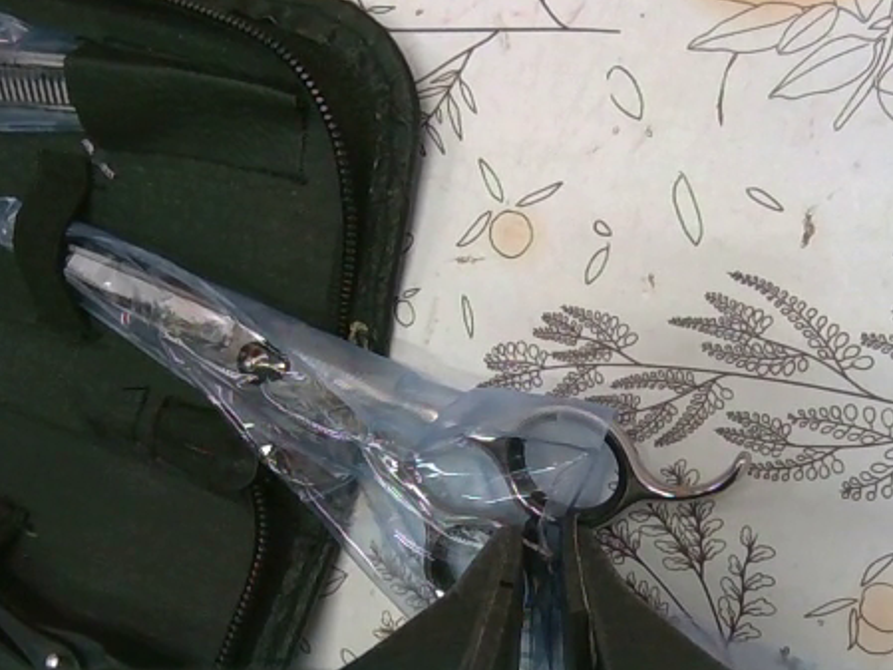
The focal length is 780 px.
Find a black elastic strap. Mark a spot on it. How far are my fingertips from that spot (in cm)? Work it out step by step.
Where the fingertips would meet: pixel (542, 545), depth: about 14.9 cm
Black elastic strap: pixel (56, 197), depth: about 17.6 cm
Ahead = object depth - fingertip depth = 17.6 - 14.9 = 2.7 cm
Right of the fingertips: about -11.1 cm
Down from the fingertips: about -7.5 cm
Distance = sqrt(ahead^2 + right^2 + down^2) = sqrt(2.7^2 + (-11.1)^2 + (-7.5)^2) = 13.7 cm
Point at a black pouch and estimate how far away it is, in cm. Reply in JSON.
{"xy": [245, 148], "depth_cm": 16.2}
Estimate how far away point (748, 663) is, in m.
0.148
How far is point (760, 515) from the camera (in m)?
0.144
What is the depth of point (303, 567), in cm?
17.3
